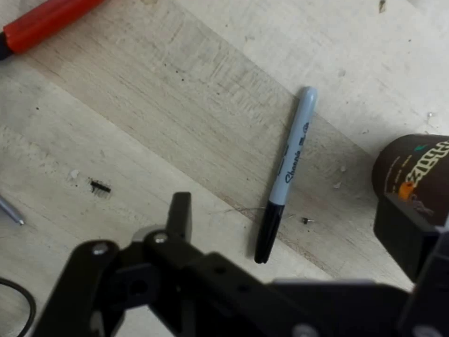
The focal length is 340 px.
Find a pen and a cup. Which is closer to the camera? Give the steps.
Pen: at (293, 154), depth: about 24.2 cm
Cup: at (423, 171), depth: about 19.1 cm
Depths: 19.1 < 24.2
Answer: cup
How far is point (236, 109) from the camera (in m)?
0.244
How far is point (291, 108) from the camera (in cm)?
24.5
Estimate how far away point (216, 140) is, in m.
0.249
